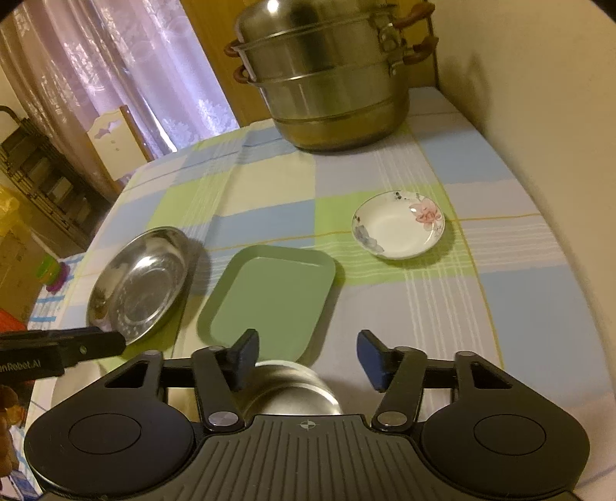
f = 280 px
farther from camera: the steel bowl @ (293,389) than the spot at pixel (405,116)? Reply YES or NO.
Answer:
NO.
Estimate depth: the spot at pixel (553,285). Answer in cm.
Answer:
21.6 centimetres.
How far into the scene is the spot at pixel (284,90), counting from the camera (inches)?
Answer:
15.2 inches.
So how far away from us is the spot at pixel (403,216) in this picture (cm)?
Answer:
32.8 centimetres.
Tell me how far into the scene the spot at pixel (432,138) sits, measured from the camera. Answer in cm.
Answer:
41.6 centimetres.
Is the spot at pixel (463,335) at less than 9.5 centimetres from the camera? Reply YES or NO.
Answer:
NO.
